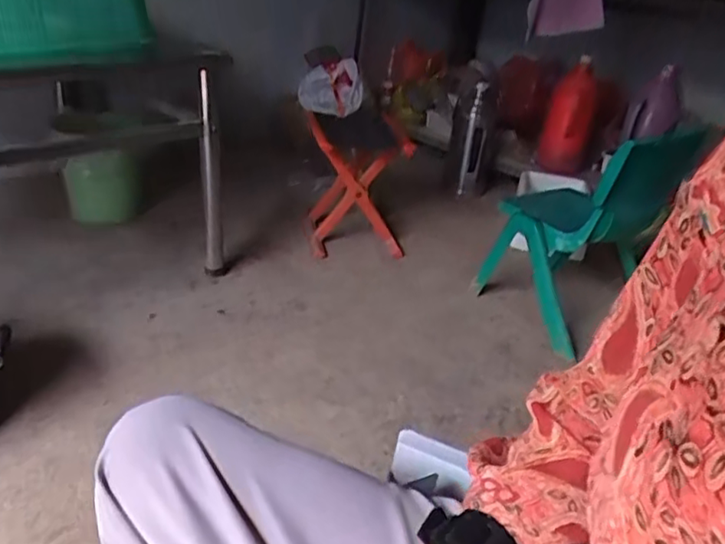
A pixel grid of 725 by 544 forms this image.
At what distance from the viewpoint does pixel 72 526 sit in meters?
0.90

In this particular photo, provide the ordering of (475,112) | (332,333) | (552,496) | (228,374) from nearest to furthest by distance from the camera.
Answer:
1. (552,496)
2. (228,374)
3. (332,333)
4. (475,112)

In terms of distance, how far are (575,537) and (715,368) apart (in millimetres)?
180

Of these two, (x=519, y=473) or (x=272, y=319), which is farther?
(x=272, y=319)

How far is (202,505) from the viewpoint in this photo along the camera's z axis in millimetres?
400

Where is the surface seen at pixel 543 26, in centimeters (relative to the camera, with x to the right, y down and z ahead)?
(54.3, -73.5, 182.7)

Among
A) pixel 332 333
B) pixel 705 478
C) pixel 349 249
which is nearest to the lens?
pixel 705 478

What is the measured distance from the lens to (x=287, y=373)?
1.23 m

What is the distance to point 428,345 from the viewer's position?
1.38m

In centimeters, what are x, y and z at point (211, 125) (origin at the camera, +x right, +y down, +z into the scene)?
(-31.6, -30.7, 127.5)

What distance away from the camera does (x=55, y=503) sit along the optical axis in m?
0.92

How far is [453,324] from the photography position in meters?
1.46

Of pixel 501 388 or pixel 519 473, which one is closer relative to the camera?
pixel 519 473

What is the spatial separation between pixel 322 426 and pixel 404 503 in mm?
704

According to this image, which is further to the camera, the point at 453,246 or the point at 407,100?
the point at 407,100

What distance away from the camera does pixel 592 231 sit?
127.5 cm

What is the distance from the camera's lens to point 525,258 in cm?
165.7

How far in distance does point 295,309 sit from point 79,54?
27.00 inches

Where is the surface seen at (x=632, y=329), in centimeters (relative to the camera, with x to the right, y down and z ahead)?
(15.3, 3.2, 34.6)

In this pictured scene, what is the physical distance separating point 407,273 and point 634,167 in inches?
24.65

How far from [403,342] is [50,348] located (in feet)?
2.38

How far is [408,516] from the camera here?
0.43m

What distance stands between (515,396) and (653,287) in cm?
91.0
